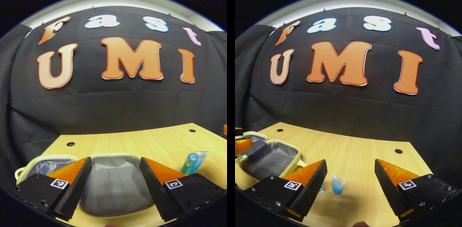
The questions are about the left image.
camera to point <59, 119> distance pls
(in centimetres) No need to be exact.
67 cm or so.

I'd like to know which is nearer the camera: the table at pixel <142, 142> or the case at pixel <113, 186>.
Looks like the case.

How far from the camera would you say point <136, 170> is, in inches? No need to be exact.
Looks like 13 in.

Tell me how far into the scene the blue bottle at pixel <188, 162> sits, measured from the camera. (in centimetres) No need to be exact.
The depth is 20 cm.

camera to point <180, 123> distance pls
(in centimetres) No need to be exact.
Point <180, 123> sits about 71 cm away.

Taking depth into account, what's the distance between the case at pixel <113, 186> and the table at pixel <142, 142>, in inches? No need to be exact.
It's about 15 in.

